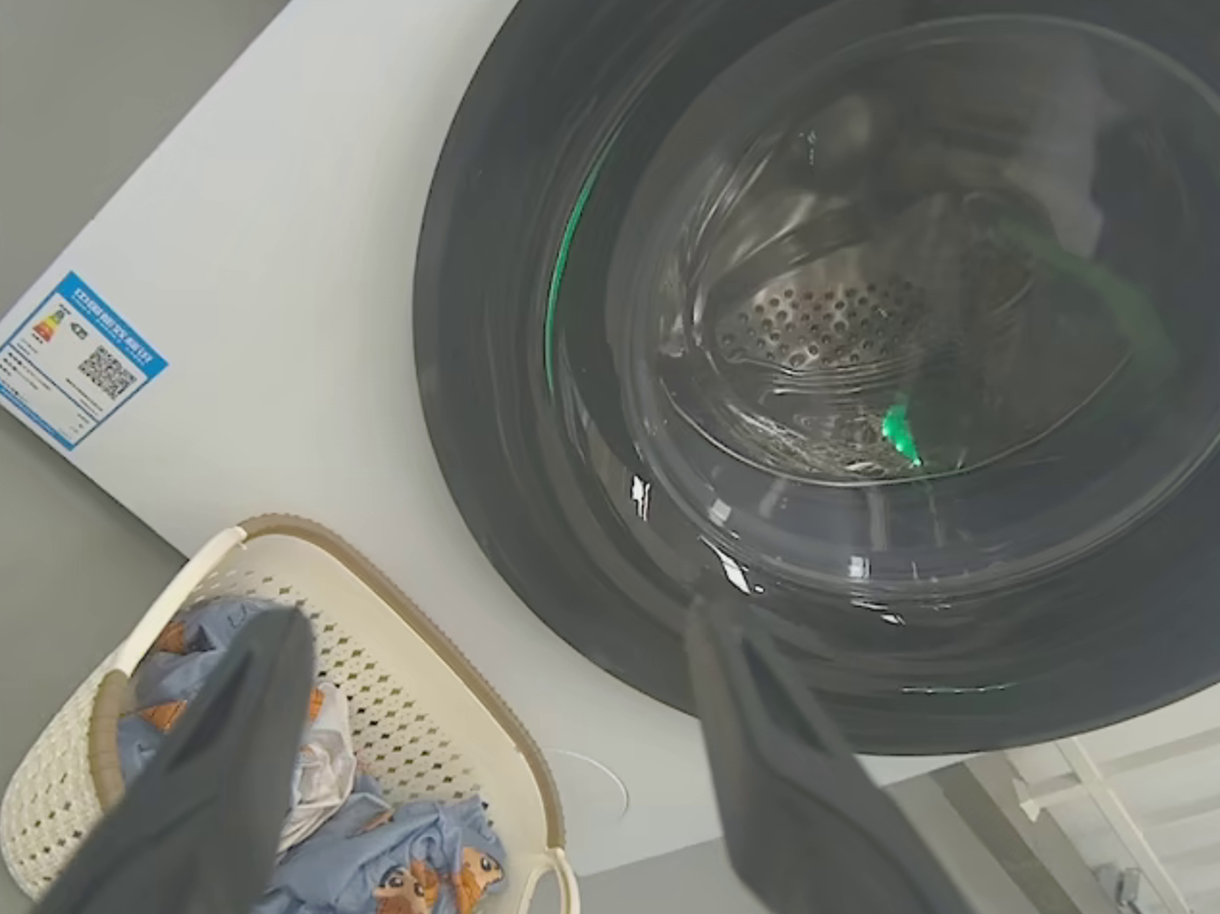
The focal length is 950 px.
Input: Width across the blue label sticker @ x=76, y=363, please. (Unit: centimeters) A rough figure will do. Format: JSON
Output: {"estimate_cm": 6}
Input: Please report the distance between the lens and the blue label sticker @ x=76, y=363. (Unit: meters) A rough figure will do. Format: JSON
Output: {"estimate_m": 0.50}
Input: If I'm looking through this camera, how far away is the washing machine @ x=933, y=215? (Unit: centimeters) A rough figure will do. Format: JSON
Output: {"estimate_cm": 44}
